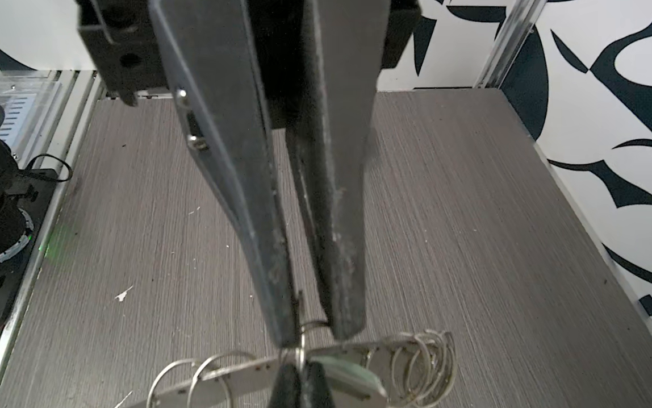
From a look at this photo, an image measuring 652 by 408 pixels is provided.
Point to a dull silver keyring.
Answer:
(196, 406)

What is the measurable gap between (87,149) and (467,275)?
0.55 metres

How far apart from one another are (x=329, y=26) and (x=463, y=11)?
26.51 inches

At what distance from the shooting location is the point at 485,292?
19.17 inches

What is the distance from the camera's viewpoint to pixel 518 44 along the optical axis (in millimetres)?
694

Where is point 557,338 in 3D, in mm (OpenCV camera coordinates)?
(260, 140, 468)

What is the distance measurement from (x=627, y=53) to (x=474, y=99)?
8.82 inches

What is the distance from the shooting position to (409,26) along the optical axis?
127 mm

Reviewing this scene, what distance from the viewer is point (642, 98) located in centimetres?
50.2

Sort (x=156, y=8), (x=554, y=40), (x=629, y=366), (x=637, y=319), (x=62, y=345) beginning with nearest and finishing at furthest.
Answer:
(x=156, y=8) < (x=62, y=345) < (x=629, y=366) < (x=637, y=319) < (x=554, y=40)

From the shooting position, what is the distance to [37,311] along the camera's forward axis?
409 millimetres

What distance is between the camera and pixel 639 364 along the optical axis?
46.5cm

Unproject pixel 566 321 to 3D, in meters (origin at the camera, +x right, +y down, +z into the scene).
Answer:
(0.279, 0.126, 0.482)

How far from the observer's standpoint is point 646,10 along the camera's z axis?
1.589 ft

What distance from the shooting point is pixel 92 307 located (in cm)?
42.0

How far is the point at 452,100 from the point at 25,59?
2.443 ft

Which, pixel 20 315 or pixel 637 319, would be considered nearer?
pixel 20 315

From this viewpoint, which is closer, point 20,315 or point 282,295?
point 282,295
